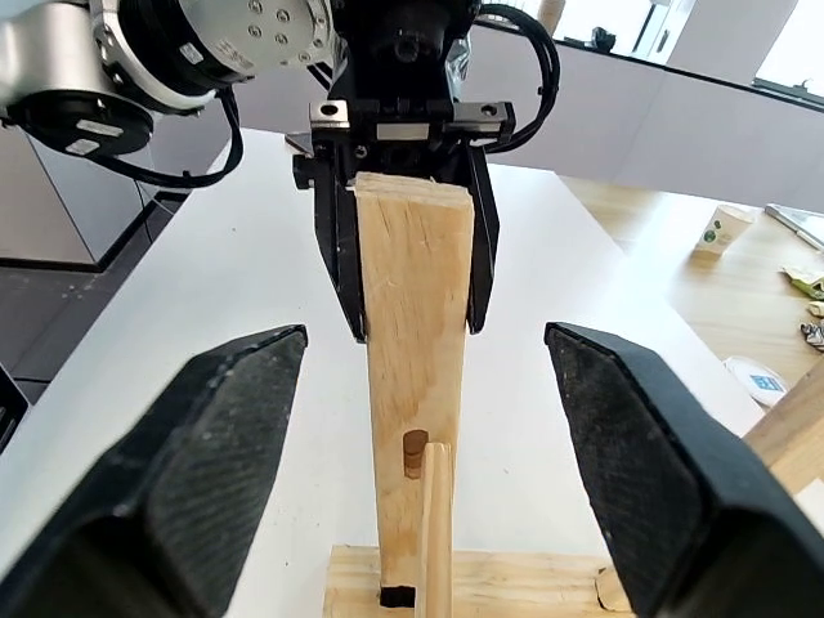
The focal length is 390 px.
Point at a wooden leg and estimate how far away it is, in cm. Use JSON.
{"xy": [413, 219], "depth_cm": 10.9}
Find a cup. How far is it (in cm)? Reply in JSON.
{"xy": [730, 222], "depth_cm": 65.8}
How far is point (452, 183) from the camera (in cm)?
15.6
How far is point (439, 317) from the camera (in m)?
0.127
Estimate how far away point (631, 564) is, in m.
0.065
